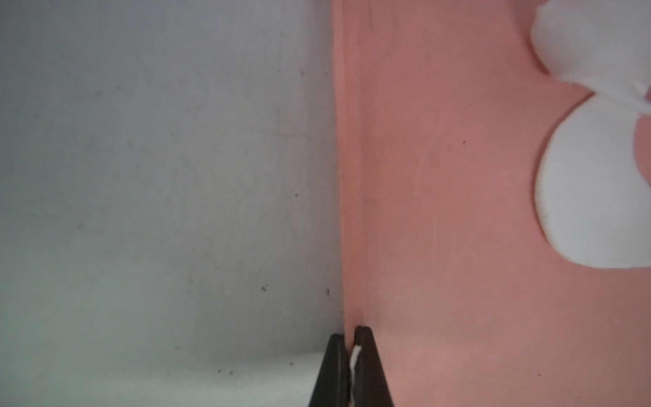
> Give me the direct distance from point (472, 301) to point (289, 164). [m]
0.091m.
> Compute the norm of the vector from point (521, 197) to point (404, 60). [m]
0.066m.
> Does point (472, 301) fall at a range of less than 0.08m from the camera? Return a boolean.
False
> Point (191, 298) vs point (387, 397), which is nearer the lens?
Point (387, 397).
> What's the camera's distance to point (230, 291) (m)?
0.088m.
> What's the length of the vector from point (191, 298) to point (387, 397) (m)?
0.071m.
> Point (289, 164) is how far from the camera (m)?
0.081m.
